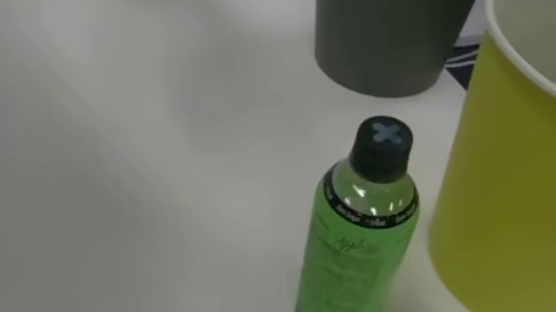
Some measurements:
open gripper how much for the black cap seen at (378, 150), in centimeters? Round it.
3
